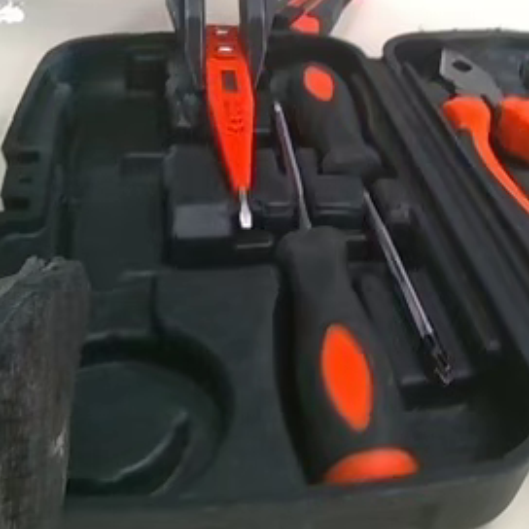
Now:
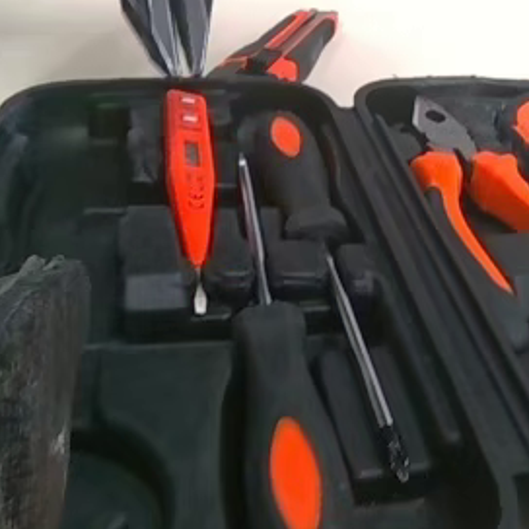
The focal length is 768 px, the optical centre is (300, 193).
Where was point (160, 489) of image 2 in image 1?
[219, 387]
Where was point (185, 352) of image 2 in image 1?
[234, 272]
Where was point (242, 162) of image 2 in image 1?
[277, 108]
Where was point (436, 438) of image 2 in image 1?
[476, 346]
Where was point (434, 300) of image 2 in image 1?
[469, 225]
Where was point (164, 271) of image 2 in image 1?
[210, 201]
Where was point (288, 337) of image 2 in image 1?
[332, 257]
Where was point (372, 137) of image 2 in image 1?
[402, 83]
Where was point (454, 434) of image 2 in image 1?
[493, 342]
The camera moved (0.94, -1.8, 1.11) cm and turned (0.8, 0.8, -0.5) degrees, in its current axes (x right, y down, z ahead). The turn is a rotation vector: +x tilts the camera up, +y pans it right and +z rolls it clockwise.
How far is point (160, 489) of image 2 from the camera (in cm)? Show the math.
Same point in image 1: (219, 387)
Lens distortion: small
Corrected for the turn = (219, 387) rotated by (-0.8, -0.8, 0.5) degrees = (206, 398)
Parallax in y = 398 − 489 = -91 px
Pixels from centre = 398 − 193 = 205 px
Depth = (focal length × move down − pixels from centre × move ahead) / parallax = (768 × (-1.8) − 205 × 1.11) / (-91) = (-1382.4 − 227.55) / (-91) = -1609.95 / (-91) = 17.7 cm
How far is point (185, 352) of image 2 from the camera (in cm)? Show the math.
Same point in image 1: (234, 272)
Lens distortion: small
Corrected for the turn = (234, 272) rotated by (-0.8, -0.8, 0.5) degrees = (222, 282)
Parallax in y = 282 − 352 = -70 px
Pixels from centre = 282 − 193 = 89 px
Depth = (focal length × move down − pixels from centre × move ahead) / parallax = (768 × (-1.8) − 89 × 1.11) / (-70) = (-1382.4 − 98.79) / (-70) = -1481.19 / (-70) = 21.2 cm
